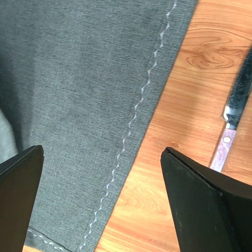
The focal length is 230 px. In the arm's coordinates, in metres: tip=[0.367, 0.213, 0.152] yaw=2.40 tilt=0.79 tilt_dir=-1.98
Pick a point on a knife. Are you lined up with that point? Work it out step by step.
Knife: pixel (248, 68)
Spot straight below the gripper: (136, 124)
Offset right in the picture ≈ 0.115 m
Offset up in the picture ≈ 0.062 m
Picture right, in the arm's axes = (cos(yaw), sin(yaw)) = (cos(2.40), sin(2.40)) = (-0.737, 0.675)
Picture up, in the arm's axes = (-sin(yaw), cos(yaw)) = (-0.675, -0.737)
Move = offset right × picture right + offset up × picture up = 0.115 × (-0.737, 0.675) + 0.062 × (-0.675, -0.737) = (-0.127, 0.032) m
Goal = tip + move = (0.367, 0.213) + (-0.127, 0.032) = (0.240, 0.245) m
Distance to move = √((-0.127)² + 0.032²) = 0.131 m
Lined up (within 0.02 m)? 0.131 ≥ 0.02, so no
